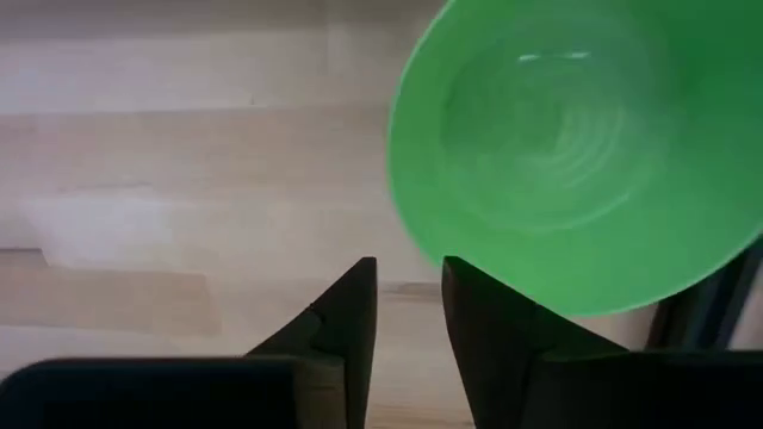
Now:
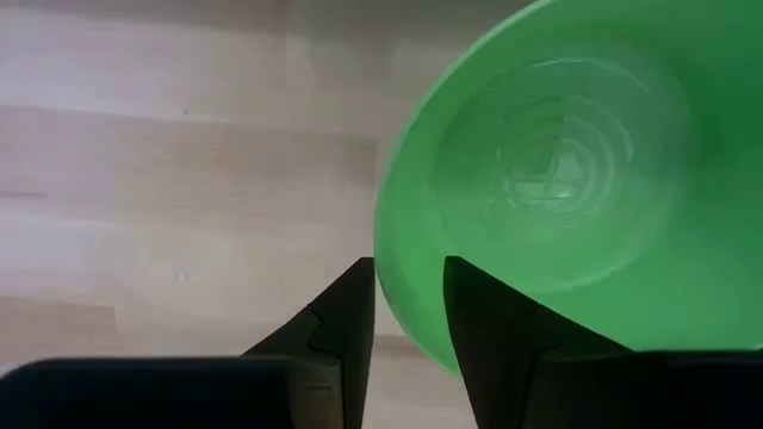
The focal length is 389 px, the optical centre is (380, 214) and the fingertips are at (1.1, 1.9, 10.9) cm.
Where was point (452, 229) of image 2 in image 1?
[465, 186]
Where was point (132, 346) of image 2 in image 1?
[220, 306]
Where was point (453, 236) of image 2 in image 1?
[467, 192]
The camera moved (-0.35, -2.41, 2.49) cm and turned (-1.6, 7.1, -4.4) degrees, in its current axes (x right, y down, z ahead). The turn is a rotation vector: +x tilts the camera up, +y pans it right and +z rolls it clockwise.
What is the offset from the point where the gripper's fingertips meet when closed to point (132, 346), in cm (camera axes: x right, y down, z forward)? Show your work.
Same point in image 1: (220, 306)
Lens distortion: small
Corrected for the turn = (220, 306) rotated by (1.6, -7.1, 4.4) degrees = (155, 285)
Disparity in y = 285 − 346 = -61 px
Pixels from centre = 285 − 214 = 71 px
Depth = (focal length × move down − pixels from centre × move ahead) / disparity = (389 × (-2.41) − 71 × 2.49) / (-61) = (-937.49 − 176.79) / (-61) = -1114.28 / (-61) = 18.3 cm
Right of the camera ≈ -11.8 cm
Down from the camera ≈ 6.3 cm
Offset = (right, down, depth) − fingertips = (-11.8, 6.3, 18.3) − (1.1, 1.9, 10.9) = (-12.9, 4.4, 7.4) cm
Between the fingers? no
